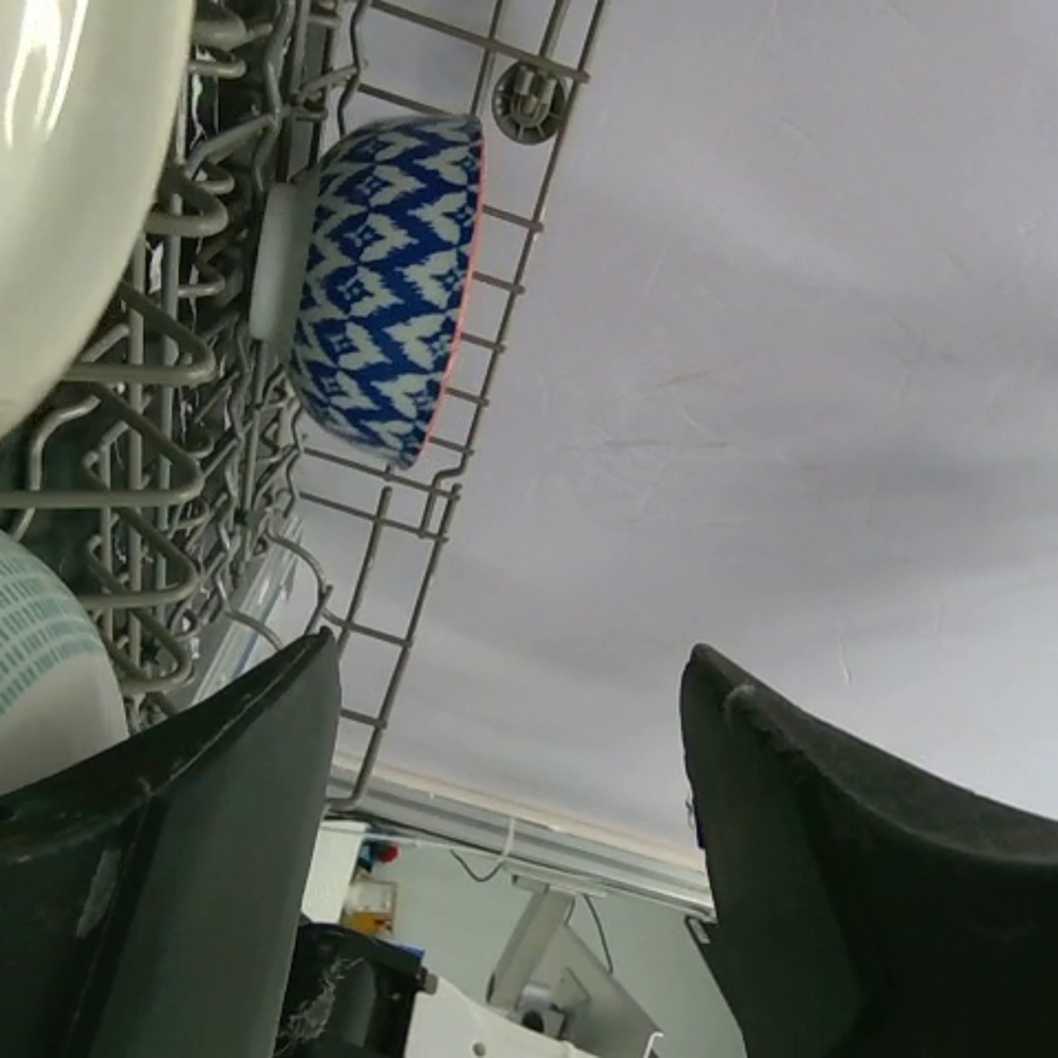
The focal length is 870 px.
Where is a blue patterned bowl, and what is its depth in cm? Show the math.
Position in the image: (402, 181)
Opposite edges: (361, 449), (409, 119)
Size in pixels = √((409 − 361)² + (449 − 119)²) = 333 px
Actual size ≈ 10.2 cm
Depth = focal length × actual size / size in pixels = 870 × 10.2 / 333 = 26.6 cm
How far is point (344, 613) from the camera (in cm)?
65.3
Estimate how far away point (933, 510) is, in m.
0.48
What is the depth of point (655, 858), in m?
0.77
